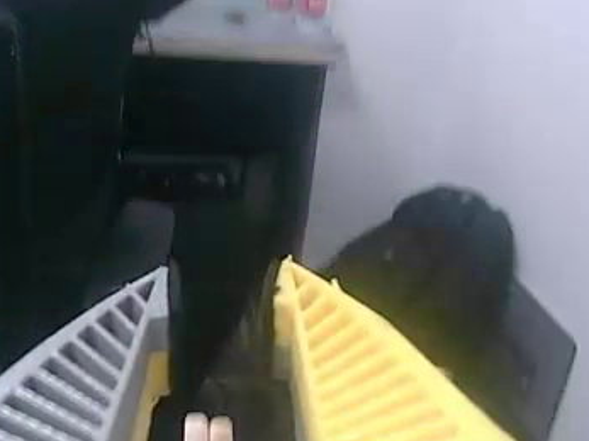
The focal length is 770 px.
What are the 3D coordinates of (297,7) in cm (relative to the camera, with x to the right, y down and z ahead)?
(0.7, -42.8, 152.8)

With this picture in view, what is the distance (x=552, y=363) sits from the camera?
108.5cm

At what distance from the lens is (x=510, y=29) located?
1114mm

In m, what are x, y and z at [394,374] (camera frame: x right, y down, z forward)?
(0.013, 0.020, 0.106)

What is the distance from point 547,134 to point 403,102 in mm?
386

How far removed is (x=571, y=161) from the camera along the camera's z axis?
1015 millimetres

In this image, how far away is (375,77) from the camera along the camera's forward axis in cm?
146.4

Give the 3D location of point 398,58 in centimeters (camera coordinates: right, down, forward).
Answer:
(18.9, -29.5, 139.7)

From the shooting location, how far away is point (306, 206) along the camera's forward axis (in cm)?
159.6

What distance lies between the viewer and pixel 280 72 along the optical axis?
1459mm

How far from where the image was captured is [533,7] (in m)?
1.060

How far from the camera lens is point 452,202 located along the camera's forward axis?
1.237m

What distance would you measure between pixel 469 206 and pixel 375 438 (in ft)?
3.737

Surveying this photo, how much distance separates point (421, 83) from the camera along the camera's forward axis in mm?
1345
